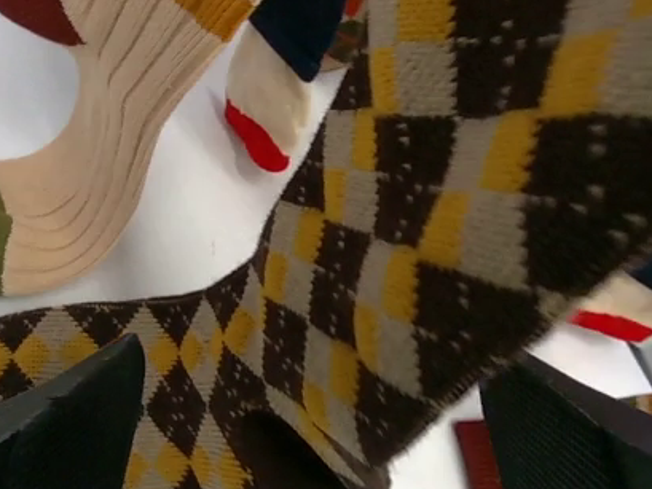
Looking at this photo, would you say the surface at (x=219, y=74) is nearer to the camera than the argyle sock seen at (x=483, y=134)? No
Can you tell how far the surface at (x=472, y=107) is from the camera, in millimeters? 100
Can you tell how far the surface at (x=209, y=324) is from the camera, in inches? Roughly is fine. 8
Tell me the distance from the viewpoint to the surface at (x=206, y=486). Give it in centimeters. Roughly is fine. 19
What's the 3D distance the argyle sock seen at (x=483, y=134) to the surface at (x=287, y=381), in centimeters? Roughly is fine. 8
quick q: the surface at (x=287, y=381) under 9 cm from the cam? No
